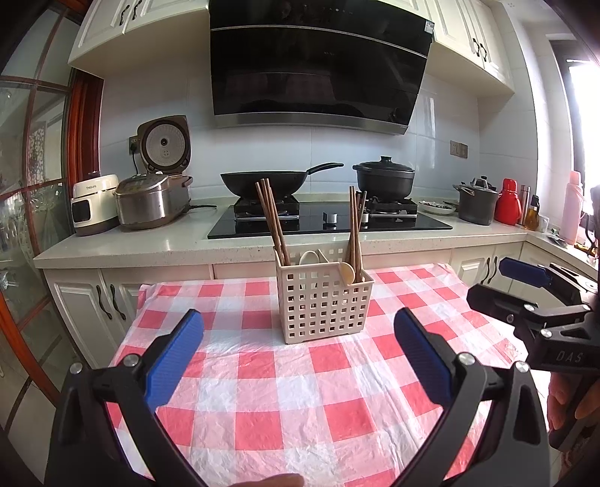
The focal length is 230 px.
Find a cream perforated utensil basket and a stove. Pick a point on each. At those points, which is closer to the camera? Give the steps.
Cream perforated utensil basket: pixel (317, 306), depth: about 34.5 cm
Stove: pixel (244, 218), depth: about 73.1 cm
Compare the depths: 34.5 < 73.1
Answer: cream perforated utensil basket
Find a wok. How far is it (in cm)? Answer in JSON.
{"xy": [284, 183], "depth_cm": 71.1}
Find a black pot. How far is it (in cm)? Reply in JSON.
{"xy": [386, 180], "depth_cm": 76.0}
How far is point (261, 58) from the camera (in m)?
0.662
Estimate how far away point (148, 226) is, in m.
0.686
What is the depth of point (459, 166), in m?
1.186
